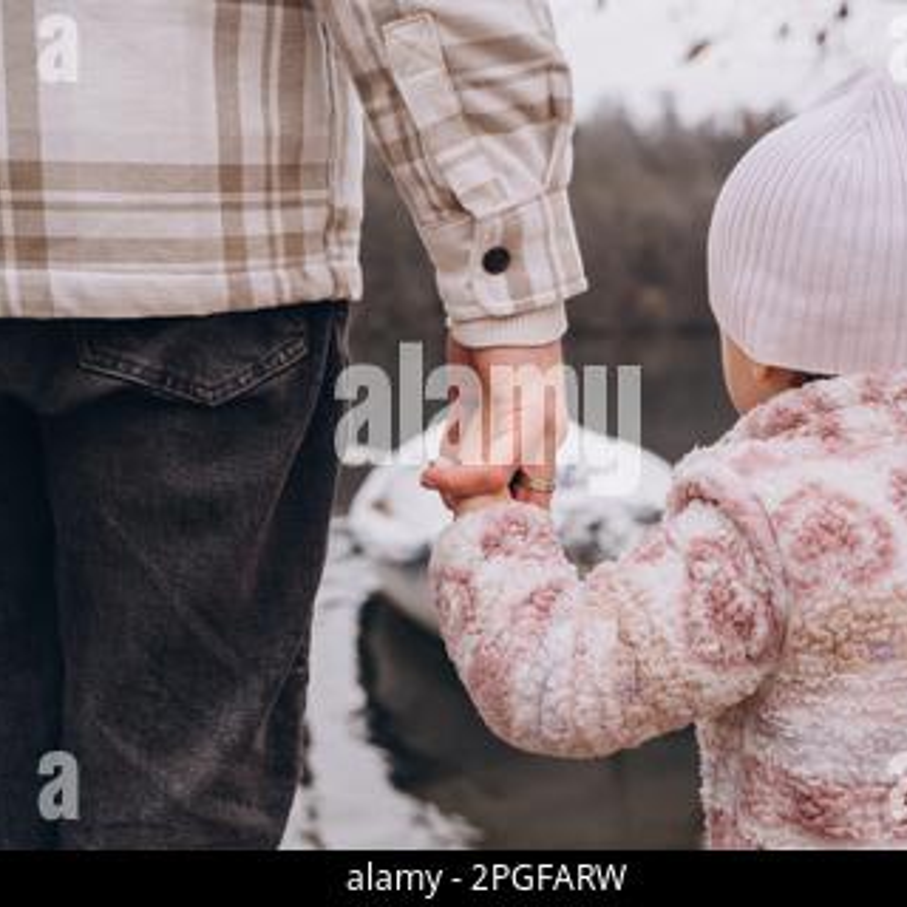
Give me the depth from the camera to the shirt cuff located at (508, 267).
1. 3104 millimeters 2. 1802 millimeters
2
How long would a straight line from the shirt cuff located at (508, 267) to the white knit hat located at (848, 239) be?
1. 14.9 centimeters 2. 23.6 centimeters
2
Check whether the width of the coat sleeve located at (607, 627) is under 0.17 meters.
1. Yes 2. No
1
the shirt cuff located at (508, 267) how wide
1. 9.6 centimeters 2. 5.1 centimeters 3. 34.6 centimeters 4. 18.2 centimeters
1
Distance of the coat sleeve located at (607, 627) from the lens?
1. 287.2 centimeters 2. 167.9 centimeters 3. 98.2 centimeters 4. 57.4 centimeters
2
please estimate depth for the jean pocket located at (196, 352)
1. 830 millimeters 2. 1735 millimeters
2
